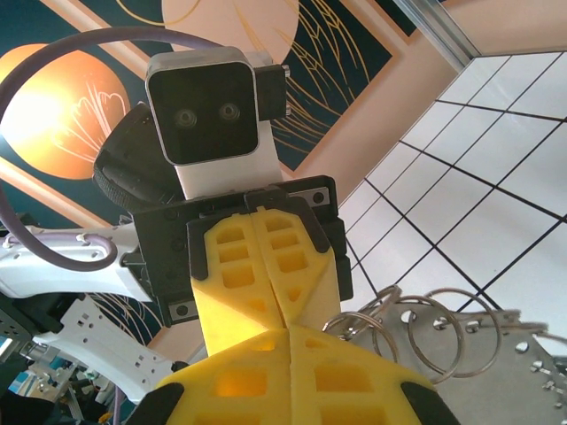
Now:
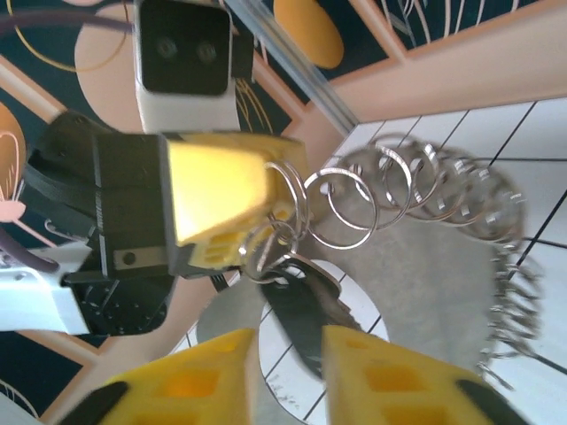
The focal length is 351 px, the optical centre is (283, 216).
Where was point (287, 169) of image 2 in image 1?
moved
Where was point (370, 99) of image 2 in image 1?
[495, 26]
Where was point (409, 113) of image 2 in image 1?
[547, 46]
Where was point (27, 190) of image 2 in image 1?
moved
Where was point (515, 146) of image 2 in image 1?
out of view
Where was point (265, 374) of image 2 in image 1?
hidden
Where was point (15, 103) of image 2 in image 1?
[118, 65]
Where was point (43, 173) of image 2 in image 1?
moved
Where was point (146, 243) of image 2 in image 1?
moved
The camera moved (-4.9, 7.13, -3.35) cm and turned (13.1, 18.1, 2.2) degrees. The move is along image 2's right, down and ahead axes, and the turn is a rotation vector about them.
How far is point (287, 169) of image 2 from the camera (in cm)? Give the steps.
In image 1: it moved, so can't triangulate
Estimated depth ~ 10.3 cm
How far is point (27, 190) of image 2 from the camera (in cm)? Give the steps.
In image 1: it moved, so can't triangulate
Estimated depth ~ 22.0 cm
